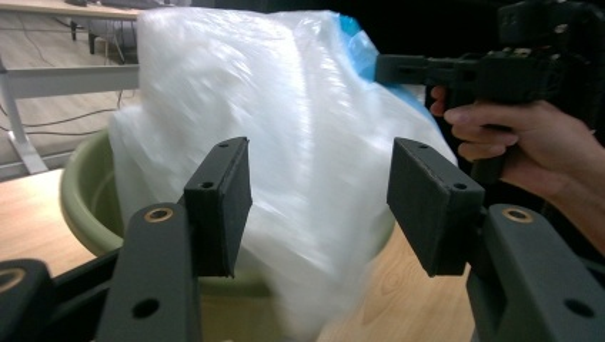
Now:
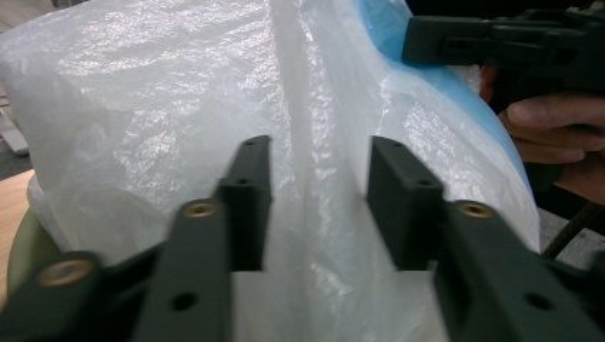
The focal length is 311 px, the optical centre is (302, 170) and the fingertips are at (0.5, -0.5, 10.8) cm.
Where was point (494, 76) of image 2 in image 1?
[443, 95]
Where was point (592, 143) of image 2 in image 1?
[508, 139]
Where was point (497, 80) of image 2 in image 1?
[446, 98]
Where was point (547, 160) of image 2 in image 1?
[483, 155]
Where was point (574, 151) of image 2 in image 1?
[498, 147]
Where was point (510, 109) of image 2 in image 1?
[446, 113]
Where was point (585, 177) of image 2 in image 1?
[519, 171]
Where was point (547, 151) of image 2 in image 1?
[481, 148]
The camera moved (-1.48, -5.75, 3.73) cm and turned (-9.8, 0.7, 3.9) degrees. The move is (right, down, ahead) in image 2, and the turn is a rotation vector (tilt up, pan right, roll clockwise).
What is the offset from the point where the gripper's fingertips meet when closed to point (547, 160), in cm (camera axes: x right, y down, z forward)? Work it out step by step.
Same point in image 1: (483, 155)
Lens distortion: small
Without the rotation = (483, 155) rotated by (9.8, -0.7, -3.9) degrees = (479, 88)
Shift in y = 88 - 160 = -72 px
Pixels from centre = 88 - 170 = -82 px
Depth = (focal length * move down - pixels from centre * move ahead) / shift = (311 * (-5.75) - (-82) * 3.73) / (-72) = (-1788.25 - (-305.86)) / (-72) = -1482.39 / (-72) = 20.6 cm
Right of the camera ~ 16.4 cm
Down from the camera ~ -0.7 cm
From the fingertips = (right, down, depth) - fingertips = (16.4, -0.7, 20.6) - (0.5, -0.5, 10.8) = (15.9, -0.2, 9.8) cm
Would closing now pinch that exact spot? no
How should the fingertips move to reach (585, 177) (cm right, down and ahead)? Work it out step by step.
Same point in image 1: (519, 171)
Lens distortion: small
Without the rotation = (519, 171) rotated by (9.8, -0.7, -3.9) degrees = (515, 103)
Shift in y = 103 - 177 = -74 px
Pixels from centre = 103 - 170 = -67 px
Depth = (focal length * move down - pixels from centre * move ahead) / shift = (311 * (-5.75) - (-67) * 3.73) / (-74) = (-1788.25 - (-249.91)) / (-74) = -1538.34 / (-74) = 20.8 cm
Right of the camera ~ 19.2 cm
Down from the camera ~ 0.4 cm
From the fingertips = (right, down, depth) - fingertips = (19.2, 0.4, 20.8) - (0.5, -0.5, 10.8) = (18.7, 0.9, 10.0) cm
Would closing now pinch that exact spot? no
